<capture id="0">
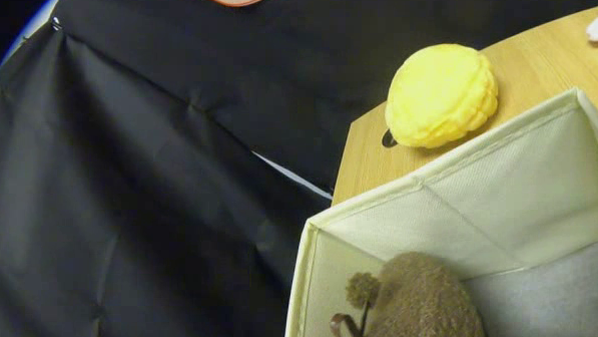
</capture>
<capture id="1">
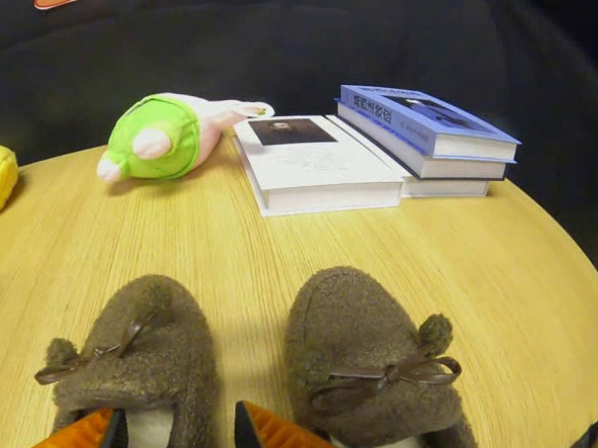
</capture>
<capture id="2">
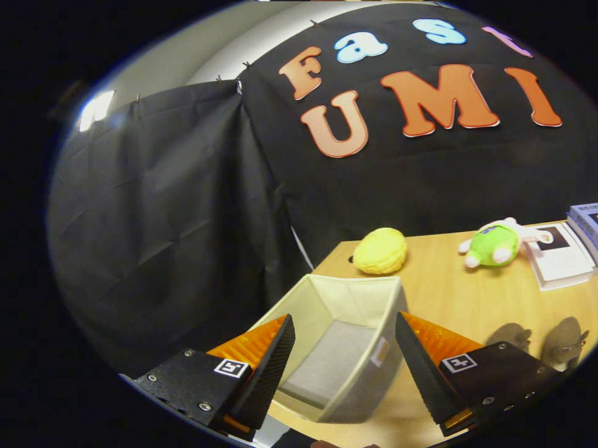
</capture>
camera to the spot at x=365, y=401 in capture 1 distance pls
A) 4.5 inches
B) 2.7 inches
A)
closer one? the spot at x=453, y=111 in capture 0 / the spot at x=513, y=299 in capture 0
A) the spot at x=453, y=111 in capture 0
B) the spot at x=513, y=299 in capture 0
B)
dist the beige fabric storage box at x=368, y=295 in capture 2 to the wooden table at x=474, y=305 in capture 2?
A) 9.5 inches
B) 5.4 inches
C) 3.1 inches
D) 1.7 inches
A)
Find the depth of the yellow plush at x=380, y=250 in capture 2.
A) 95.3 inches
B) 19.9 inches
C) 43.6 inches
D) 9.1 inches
B)
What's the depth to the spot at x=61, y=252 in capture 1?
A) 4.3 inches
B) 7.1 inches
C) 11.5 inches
C)
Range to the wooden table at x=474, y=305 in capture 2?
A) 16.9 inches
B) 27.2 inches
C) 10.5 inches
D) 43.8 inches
C)
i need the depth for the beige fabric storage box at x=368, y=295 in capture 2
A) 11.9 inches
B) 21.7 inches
A)
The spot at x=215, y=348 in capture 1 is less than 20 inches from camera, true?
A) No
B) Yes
B)
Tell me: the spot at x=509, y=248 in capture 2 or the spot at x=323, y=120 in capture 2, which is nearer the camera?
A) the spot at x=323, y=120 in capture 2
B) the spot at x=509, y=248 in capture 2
B)
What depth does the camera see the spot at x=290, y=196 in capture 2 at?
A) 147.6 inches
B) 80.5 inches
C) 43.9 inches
C)
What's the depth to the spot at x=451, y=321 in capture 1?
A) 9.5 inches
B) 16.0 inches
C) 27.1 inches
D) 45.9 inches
A)
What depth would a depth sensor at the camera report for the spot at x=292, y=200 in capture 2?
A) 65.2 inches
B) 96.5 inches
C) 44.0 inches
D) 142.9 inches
C)
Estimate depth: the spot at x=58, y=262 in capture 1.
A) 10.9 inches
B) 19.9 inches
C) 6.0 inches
A)
